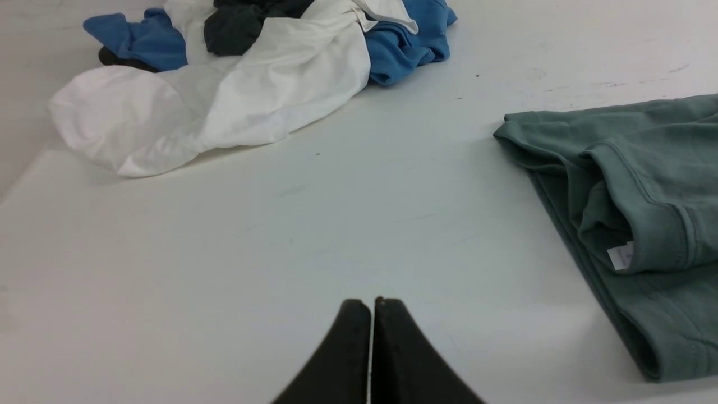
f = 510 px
farther from camera: the point at 481,256 or the point at 449,44? Format: JSON
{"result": "point at 449,44"}
10 cm: is the white tag farther than that from the camera? Format: JSON
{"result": true}
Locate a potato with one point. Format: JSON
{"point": null}
